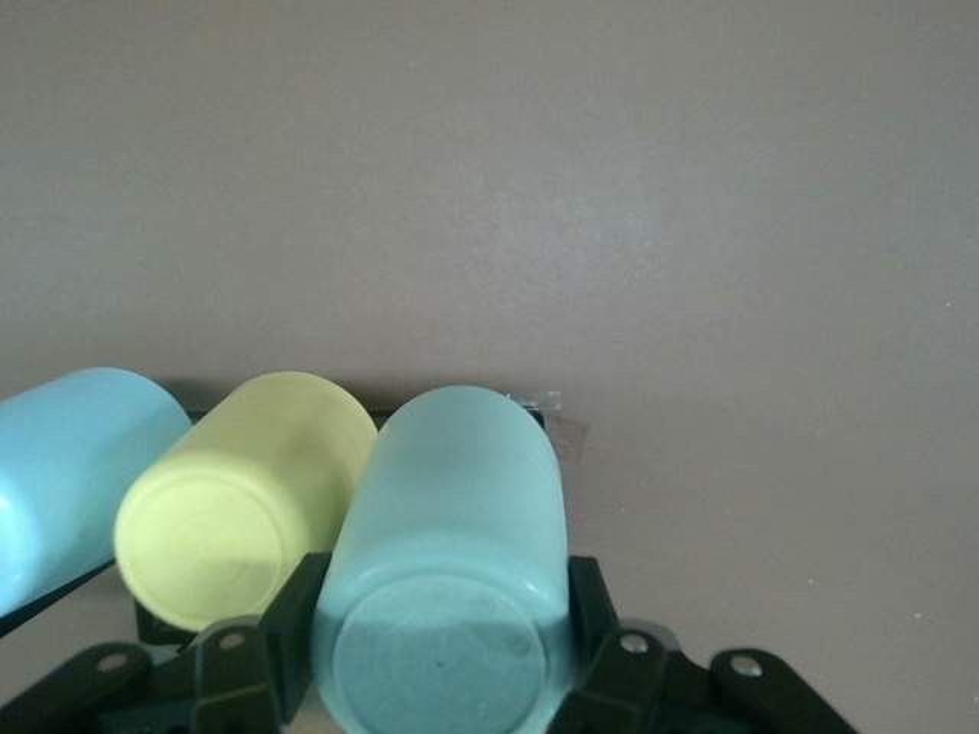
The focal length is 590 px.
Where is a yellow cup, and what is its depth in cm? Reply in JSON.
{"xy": [247, 497], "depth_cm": 16.6}
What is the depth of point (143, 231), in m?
0.315
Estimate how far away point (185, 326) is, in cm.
32.0
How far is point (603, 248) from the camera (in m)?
0.321
